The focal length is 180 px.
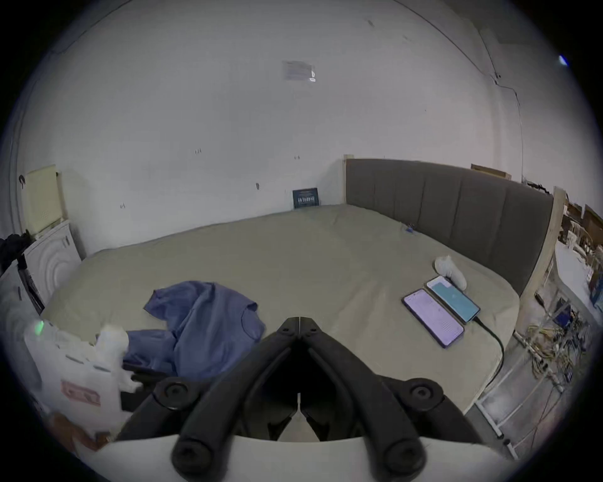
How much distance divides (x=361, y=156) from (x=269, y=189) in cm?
72.0

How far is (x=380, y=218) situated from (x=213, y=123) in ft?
3.535

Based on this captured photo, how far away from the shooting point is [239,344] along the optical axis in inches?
11.39

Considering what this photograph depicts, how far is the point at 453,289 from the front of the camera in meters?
0.350

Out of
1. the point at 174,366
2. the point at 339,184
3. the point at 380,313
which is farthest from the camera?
the point at 339,184

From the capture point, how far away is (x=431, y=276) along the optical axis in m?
0.413

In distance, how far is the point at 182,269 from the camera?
55.0 cm

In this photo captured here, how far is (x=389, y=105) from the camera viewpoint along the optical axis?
3.518ft

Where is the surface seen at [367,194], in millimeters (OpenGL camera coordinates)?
(367, 259, -928)

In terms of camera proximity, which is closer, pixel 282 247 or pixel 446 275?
pixel 446 275

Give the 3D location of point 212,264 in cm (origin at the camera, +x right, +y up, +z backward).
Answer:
(-31.5, -8.0, -57.9)

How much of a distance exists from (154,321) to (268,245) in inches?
18.52

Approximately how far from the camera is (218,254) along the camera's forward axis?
0.638 meters

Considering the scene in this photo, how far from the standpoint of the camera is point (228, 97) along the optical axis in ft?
2.595

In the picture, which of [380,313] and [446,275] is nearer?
[380,313]

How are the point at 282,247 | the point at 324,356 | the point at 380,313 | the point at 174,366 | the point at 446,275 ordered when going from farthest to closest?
the point at 282,247, the point at 446,275, the point at 380,313, the point at 174,366, the point at 324,356

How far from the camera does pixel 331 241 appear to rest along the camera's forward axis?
664mm

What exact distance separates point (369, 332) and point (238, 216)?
1.017 meters

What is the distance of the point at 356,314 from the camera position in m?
0.352

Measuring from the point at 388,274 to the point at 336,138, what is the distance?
3.364ft

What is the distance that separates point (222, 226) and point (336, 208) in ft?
2.217

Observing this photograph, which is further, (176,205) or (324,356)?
(176,205)

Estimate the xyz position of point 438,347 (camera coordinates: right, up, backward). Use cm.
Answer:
(26.6, -20.6, -23.7)
